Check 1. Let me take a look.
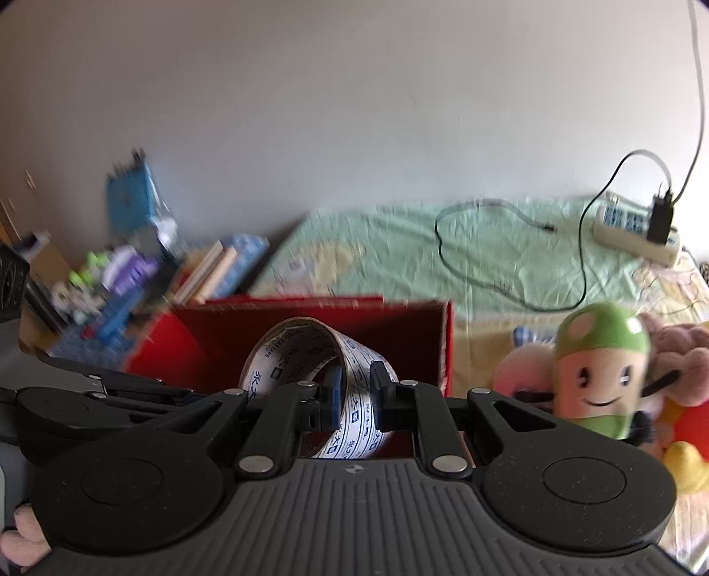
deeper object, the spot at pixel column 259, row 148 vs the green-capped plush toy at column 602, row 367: the spot at pixel column 259, row 148
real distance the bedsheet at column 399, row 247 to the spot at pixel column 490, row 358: 264 millimeters
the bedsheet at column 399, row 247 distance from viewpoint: 544 millimeters
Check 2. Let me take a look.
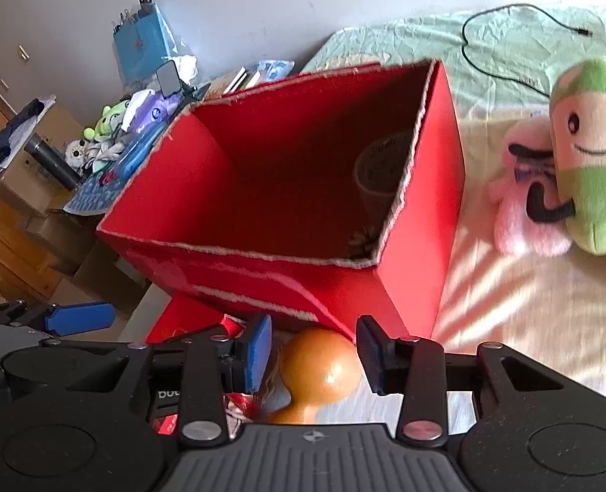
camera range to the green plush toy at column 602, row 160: 172 millimeters
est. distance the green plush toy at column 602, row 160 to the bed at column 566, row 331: 122 millimeters
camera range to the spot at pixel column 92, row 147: 966 millimeters
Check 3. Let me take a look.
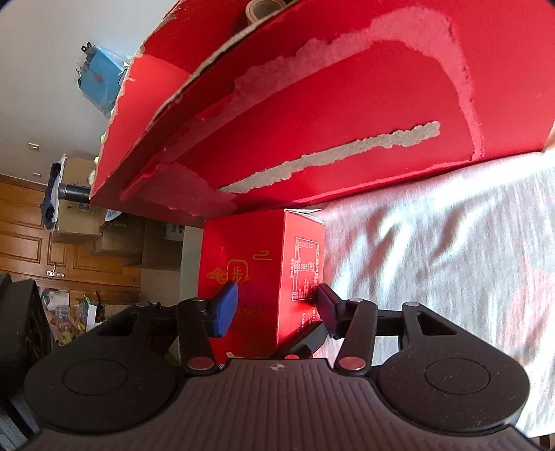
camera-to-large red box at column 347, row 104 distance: 89 millimeters
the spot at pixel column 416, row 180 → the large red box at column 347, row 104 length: 90 millimeters
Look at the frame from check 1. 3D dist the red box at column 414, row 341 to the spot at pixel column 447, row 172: 439 millimeters
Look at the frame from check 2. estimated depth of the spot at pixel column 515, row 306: 246 millimeters
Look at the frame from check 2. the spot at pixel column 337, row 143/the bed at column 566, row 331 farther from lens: the spot at pixel column 337, row 143
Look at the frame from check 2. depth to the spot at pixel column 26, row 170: 989 millimeters
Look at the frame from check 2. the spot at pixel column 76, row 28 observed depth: 982 millimeters
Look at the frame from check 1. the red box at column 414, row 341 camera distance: 270 millimeters
